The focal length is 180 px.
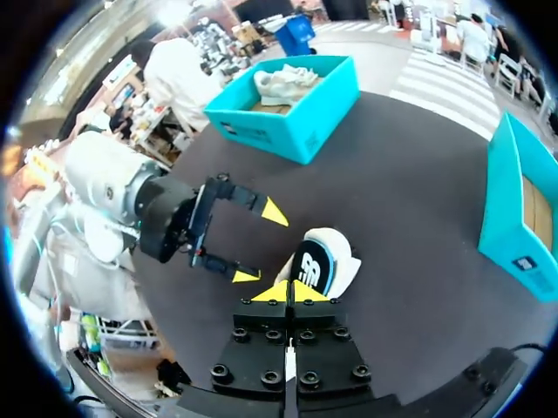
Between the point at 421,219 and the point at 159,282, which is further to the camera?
the point at 159,282

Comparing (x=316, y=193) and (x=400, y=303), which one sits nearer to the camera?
(x=400, y=303)

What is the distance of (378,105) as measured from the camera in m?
0.401

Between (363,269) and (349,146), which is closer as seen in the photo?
(363,269)

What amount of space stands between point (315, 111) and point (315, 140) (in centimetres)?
6.7

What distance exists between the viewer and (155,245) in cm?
12.9

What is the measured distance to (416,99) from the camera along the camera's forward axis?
126.6 cm

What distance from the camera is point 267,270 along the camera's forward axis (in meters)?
0.341

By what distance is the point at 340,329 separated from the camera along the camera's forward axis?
0.065 metres

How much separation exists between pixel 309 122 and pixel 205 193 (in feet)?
0.818

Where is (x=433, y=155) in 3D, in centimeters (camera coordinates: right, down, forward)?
(31.3, -13.0, 29.9)

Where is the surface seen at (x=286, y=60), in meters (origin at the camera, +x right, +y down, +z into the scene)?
(-0.016, -0.488, 0.431)

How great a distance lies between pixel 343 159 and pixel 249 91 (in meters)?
0.448

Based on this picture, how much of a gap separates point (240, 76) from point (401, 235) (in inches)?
26.16

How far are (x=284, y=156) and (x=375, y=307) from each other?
1.229 ft

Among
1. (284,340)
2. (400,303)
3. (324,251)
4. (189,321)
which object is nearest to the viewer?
(284,340)

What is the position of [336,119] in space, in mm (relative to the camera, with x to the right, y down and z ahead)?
(110, -233, 400)

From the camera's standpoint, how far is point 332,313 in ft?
0.235

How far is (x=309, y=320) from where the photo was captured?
0.228 ft

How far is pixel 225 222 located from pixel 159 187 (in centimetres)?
26.6

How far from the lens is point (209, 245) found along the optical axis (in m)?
0.417

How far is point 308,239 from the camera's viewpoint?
0.217 m

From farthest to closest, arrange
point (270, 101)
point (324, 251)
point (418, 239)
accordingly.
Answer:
point (270, 101) → point (418, 239) → point (324, 251)
